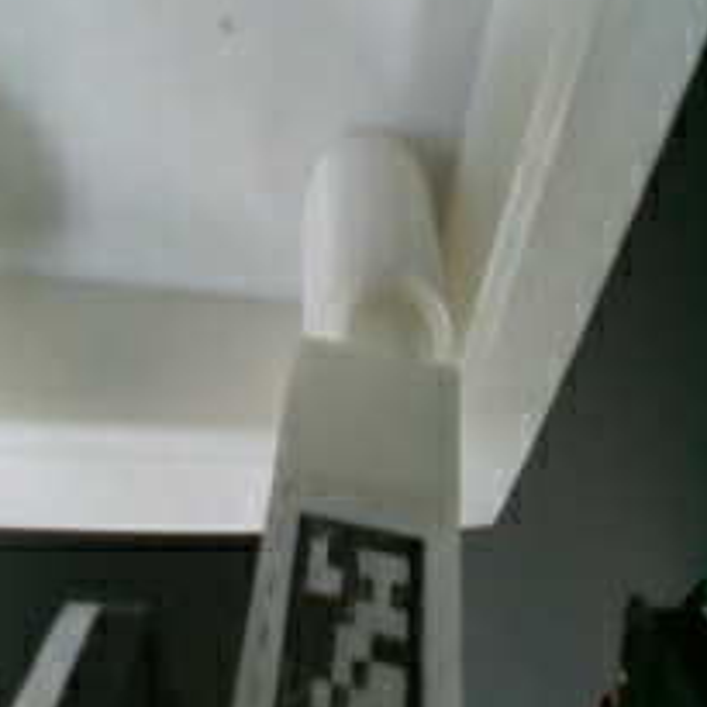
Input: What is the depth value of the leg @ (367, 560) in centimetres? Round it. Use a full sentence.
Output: The leg @ (367, 560) appears at a camera distance of 8cm.
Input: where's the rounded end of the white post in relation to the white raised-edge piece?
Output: inside its corner
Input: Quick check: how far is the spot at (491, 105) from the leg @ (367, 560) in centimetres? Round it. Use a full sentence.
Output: Taking depth into account, the spot at (491, 105) and the leg @ (367, 560) are 6cm apart.
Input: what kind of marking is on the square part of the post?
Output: a black and white blocky code
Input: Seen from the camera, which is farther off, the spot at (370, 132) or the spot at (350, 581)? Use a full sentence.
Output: Out of the spot at (370, 132) and the spot at (350, 581), the one further from the camera is the spot at (370, 132).
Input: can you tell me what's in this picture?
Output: a white post with a rounded end reaches into the corner of a white, raised-edge piece on a dark surface.
